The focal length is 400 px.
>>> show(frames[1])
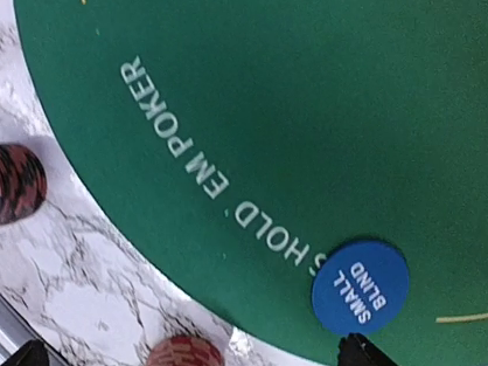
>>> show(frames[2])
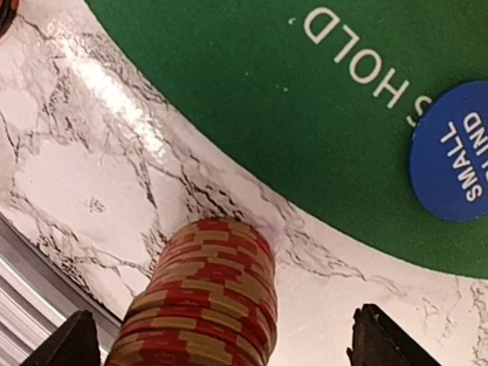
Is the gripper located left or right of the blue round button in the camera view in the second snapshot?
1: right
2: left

2: left

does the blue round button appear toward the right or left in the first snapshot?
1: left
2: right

2: right

